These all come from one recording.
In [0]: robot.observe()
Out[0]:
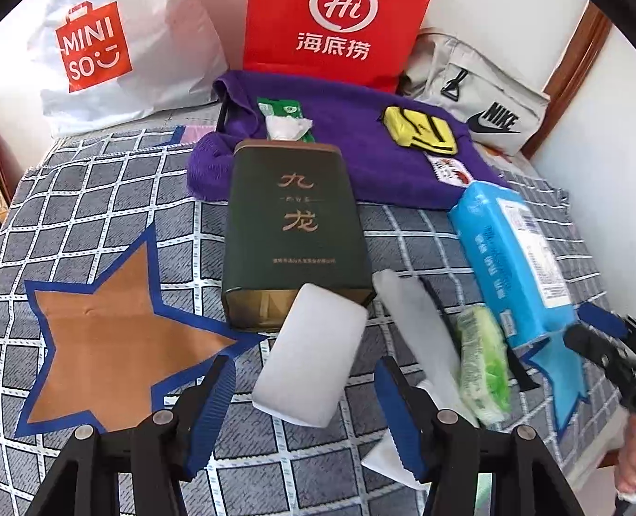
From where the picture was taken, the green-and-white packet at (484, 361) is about 14.6 cm away.
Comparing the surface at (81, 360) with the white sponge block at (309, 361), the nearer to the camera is the white sponge block at (309, 361).
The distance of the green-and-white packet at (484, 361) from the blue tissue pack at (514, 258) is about 10.6 cm.
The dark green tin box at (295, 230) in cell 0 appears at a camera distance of 15.0 cm.
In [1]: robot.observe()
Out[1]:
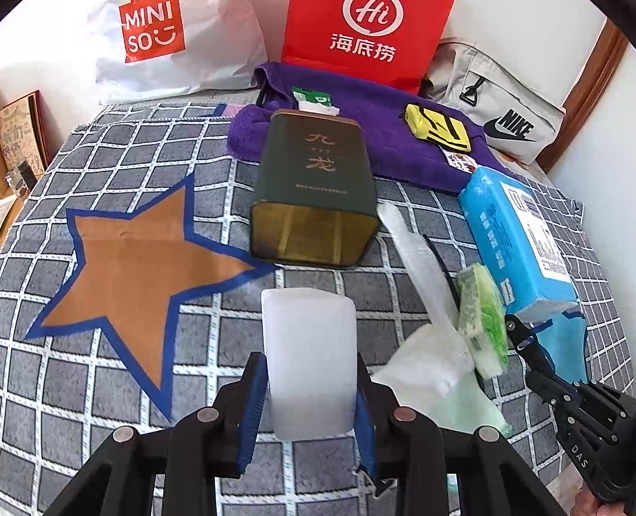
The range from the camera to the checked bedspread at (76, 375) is 12.4 cm.
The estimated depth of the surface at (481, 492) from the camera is 4.1 cm.
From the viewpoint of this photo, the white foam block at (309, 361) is 9.0 cm away.
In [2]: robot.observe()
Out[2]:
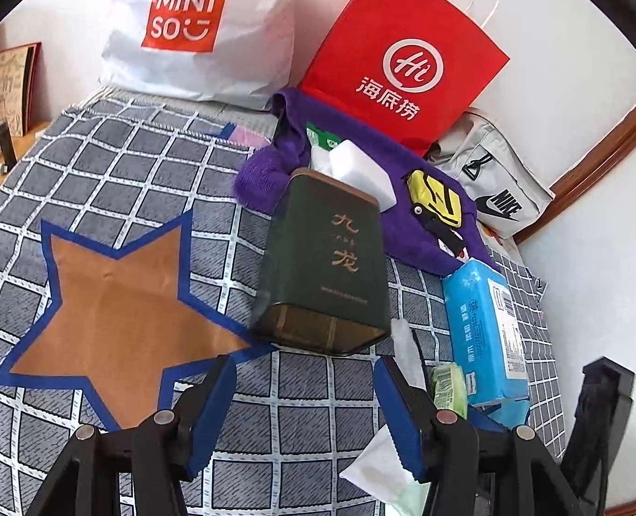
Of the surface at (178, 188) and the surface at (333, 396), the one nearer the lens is the surface at (333, 396).
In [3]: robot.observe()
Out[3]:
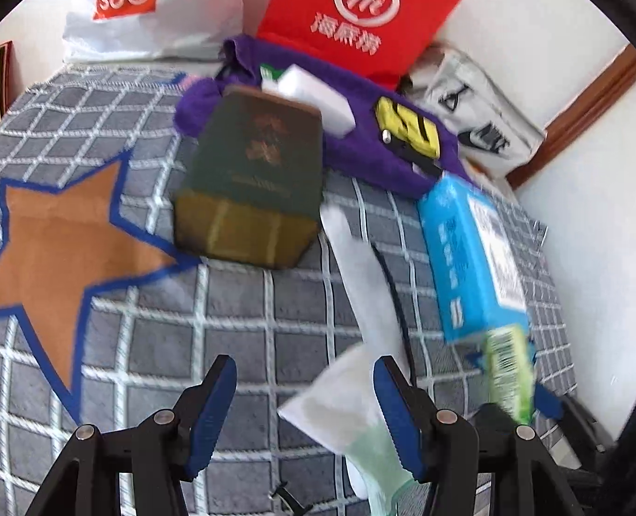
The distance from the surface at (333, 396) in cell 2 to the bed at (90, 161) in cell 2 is 29.1 cm.
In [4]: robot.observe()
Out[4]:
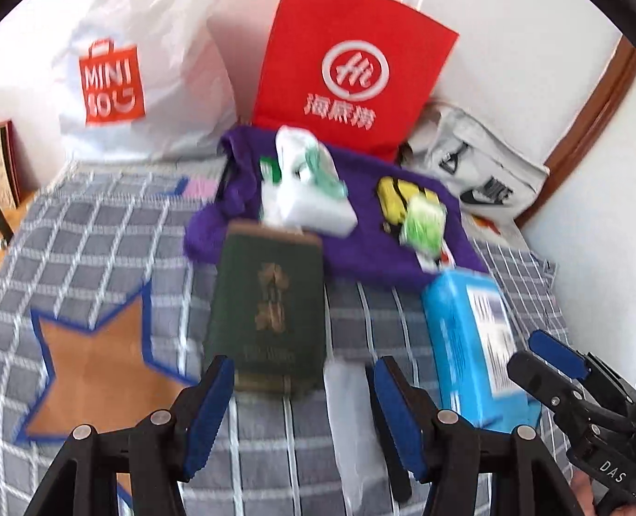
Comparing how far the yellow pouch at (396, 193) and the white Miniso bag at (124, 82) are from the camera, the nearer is the white Miniso bag.
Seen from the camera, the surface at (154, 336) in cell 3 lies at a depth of 13.6 cm.
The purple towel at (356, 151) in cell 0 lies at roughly 30.4 cm from the camera.
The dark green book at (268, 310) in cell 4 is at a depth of 18.1 cm.
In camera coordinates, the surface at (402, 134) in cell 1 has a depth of 35.6 cm.
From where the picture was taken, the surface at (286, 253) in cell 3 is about 17.3 cm away.
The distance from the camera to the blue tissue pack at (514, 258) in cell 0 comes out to 20.1 cm.
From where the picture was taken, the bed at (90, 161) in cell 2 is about 18.9 cm away.
